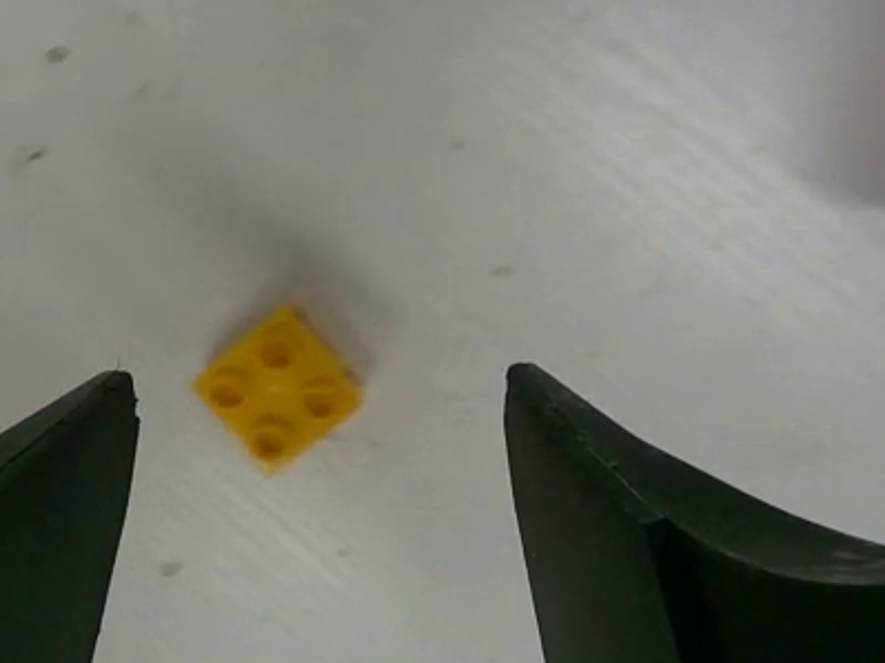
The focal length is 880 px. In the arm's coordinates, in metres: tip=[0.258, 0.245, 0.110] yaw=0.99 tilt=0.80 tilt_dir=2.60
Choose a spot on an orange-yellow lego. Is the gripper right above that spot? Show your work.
Orange-yellow lego: pixel (280, 386)
Spot straight below the gripper: (345, 320)
Offset right in the image: about -0.015 m
Offset up in the image: about -0.015 m
Image right, in the arm's axes = (cos(yaw), sin(yaw)) = (cos(0.99), sin(0.99)) = (0.549, 0.836)
Image up, in the arm's axes = (-sin(yaw), cos(yaw)) = (-0.836, 0.549)
Move = offset right * image right + offset up * image up = -0.015 * (0.549, 0.836) + (-0.015) * (-0.836, 0.549) = (0.004, -0.021) m
New position = tip + move = (0.258, 0.245) + (0.004, -0.021) = (0.262, 0.224) m
Length of the move = sqrt(0.004^2 + (-0.021)^2) = 0.021 m
Lined up (within 0.02 m)? 0.021 >= 0.02, so no
